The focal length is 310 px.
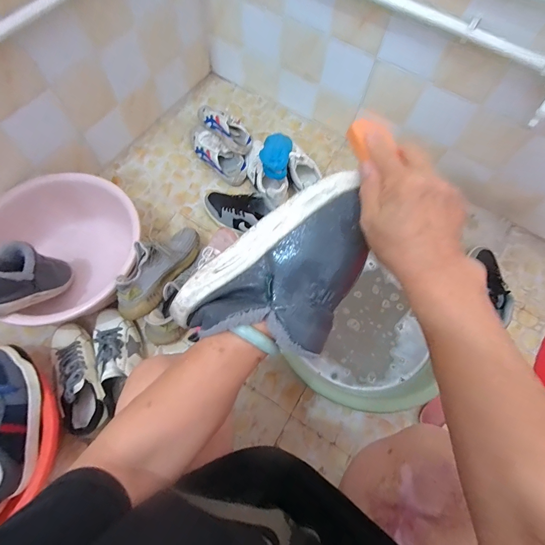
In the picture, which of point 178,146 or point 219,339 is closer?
point 219,339

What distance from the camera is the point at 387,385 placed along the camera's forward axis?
693 mm

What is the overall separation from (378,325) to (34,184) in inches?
35.34

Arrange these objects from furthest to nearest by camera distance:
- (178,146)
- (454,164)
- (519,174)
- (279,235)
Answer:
(178,146) > (454,164) > (519,174) > (279,235)

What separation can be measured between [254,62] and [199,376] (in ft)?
3.667

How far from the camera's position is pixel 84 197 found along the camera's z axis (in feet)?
2.735

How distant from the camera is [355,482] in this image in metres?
0.369

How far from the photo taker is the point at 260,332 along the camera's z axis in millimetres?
316

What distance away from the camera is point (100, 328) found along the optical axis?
75.5cm

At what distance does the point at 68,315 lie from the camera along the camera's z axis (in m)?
0.660

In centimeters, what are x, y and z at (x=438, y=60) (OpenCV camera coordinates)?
(39.5, -50.4, 74.3)

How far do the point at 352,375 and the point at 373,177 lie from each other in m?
0.536

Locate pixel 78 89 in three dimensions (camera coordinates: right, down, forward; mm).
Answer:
(-483, -455, 776)

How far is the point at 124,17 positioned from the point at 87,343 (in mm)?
804

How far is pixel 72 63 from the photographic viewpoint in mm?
731

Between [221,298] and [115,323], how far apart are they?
0.567 metres

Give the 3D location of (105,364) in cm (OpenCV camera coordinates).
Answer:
(-37.1, 20.4, 69.2)

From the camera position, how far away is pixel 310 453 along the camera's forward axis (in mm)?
729

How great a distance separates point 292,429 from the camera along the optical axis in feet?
2.455

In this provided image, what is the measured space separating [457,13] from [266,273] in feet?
2.430

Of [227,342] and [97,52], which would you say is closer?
[227,342]

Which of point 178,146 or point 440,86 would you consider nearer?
point 440,86

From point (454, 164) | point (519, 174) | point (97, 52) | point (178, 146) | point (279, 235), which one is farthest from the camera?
point (178, 146)
